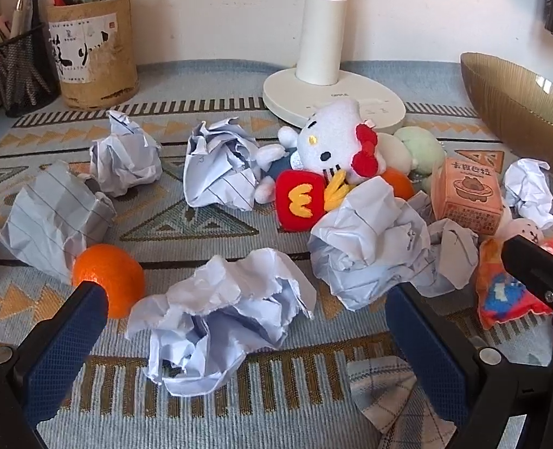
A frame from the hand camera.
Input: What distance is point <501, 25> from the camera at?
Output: Somewhere near 385 mm.
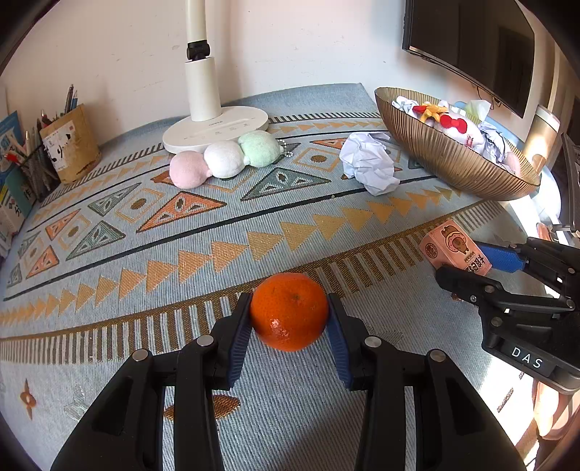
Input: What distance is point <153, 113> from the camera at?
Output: Somewhere near 302 mm.
